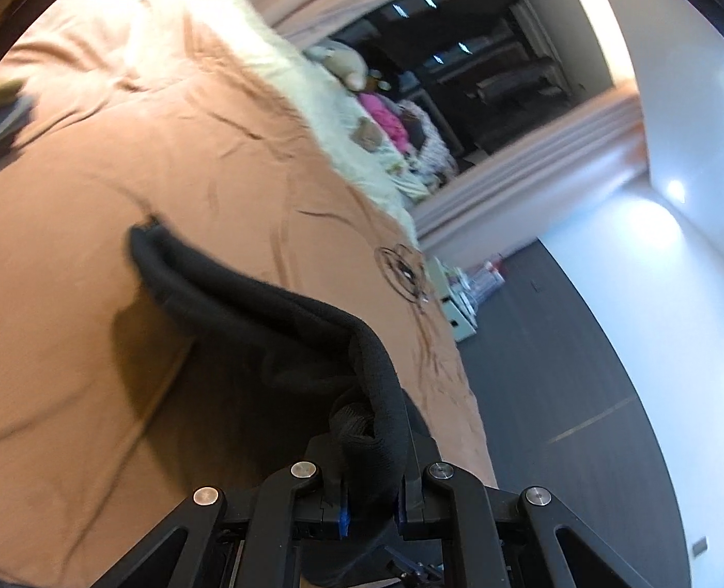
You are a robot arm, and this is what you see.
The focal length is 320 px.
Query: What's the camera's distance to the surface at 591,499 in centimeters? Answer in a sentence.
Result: From the lens, the surface at 591,499 is about 100.2 centimeters away.
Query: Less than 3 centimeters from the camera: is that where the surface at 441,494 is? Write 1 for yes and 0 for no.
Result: 0
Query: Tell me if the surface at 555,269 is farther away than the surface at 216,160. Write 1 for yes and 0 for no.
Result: 1
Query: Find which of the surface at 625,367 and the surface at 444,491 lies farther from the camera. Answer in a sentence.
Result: Of the surface at 625,367 and the surface at 444,491, the camera is farther from the surface at 625,367.
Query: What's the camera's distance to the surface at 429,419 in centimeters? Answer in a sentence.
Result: The estimated depth of the surface at 429,419 from the camera is 66.3 centimeters.
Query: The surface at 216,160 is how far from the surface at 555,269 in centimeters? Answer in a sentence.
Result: The distance separating the surface at 555,269 and the surface at 216,160 is roughly 207.3 centimeters.
